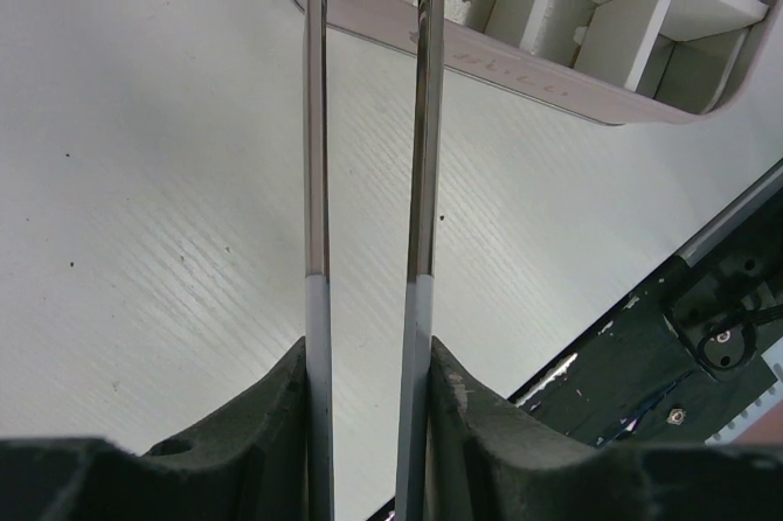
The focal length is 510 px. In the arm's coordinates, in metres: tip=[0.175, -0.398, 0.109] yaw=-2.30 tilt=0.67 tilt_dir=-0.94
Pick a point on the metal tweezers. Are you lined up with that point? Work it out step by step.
Metal tweezers: pixel (417, 332)
Going straight down, the gripper lands at: (338, 274)
Gap right in the picture ≈ 0.004 m
Gap up in the picture ≈ 0.016 m, after correcting for the viewing angle (in raw pixels, the point is below the landing spot)
Picture right, in the arm's axes = (cos(yaw), sin(yaw)) = (cos(-2.30), sin(-2.30)) = (-0.666, -0.746)
Picture up, in the arm's axes = (-sin(yaw), cos(yaw)) = (0.746, -0.666)
Move = gap right * picture right + gap up * picture up = 0.004 * (-0.666, -0.746) + 0.016 * (0.746, -0.666) = (0.009, -0.014) m
New position = tip + move = (0.175, -0.398) + (0.009, -0.014) = (0.184, -0.412) m
Distance to move = sqrt(0.009^2 + (-0.014)^2) = 0.017 m
Lined up (within 0.02 m)? 0.017 < 0.02, so yes
